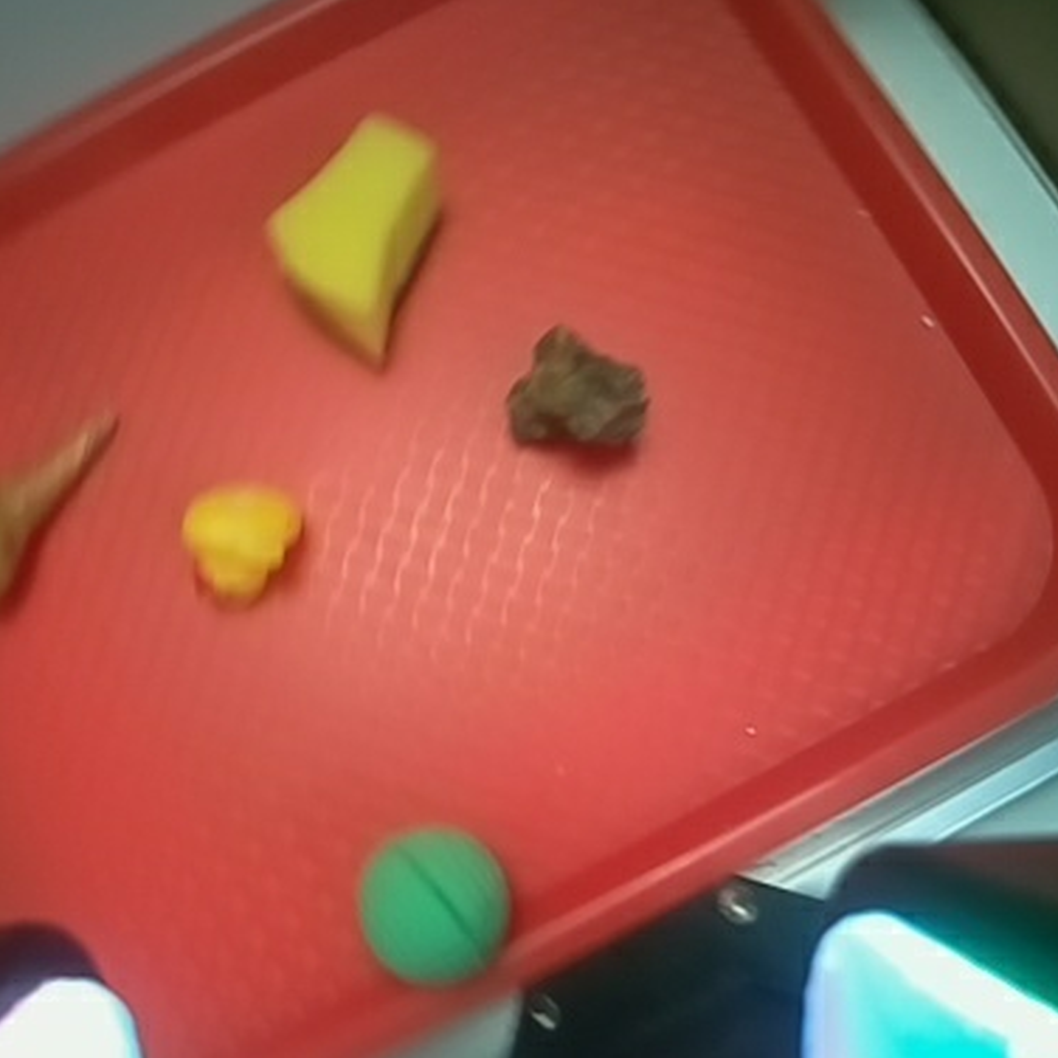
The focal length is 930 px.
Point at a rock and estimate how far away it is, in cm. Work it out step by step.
Position in the image: (581, 389)
Edges: (524, 375), (637, 439)
Size in the image = √((637 − 524)² + (439 − 375)²) = 130 px
Real size ≈ 3.6 cm
Depth = focal length × real size ÷ size in the image = 930 × 3.6 ÷ 130 = 25.8 cm
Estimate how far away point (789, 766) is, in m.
0.261
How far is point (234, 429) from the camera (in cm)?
28.7
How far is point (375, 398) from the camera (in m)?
0.284
